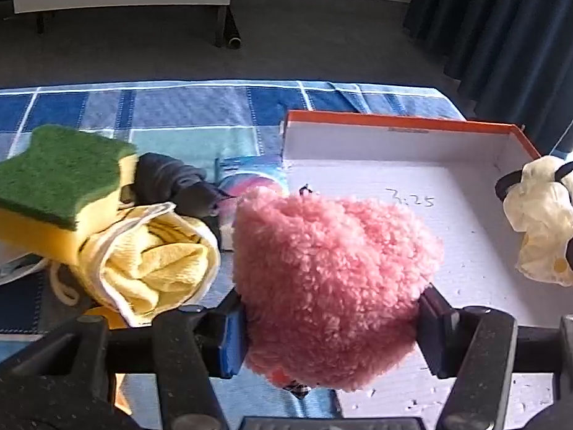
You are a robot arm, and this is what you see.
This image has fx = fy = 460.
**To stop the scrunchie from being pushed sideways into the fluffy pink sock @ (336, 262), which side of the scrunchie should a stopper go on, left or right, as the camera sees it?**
left

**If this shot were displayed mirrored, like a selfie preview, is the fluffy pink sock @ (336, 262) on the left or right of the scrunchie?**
right

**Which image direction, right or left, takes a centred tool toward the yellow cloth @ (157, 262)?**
left

